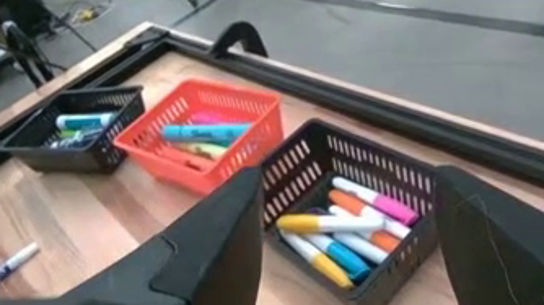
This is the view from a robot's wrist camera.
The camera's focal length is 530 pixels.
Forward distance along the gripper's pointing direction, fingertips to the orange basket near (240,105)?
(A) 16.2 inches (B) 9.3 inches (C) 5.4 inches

(A) 16.2 inches

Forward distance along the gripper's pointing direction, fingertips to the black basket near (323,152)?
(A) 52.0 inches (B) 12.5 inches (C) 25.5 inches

(B) 12.5 inches

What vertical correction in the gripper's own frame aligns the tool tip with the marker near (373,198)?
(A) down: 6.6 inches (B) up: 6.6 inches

(A) down: 6.6 inches

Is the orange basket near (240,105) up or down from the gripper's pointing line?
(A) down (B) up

(A) down

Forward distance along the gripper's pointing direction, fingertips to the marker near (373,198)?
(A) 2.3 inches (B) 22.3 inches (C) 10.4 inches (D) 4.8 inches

(C) 10.4 inches

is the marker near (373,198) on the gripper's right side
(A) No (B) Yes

(B) Yes

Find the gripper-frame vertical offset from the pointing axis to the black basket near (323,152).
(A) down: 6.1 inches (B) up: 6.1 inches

(A) down: 6.1 inches

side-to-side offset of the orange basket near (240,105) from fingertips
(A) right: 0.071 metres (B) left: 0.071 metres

(B) left: 0.071 metres

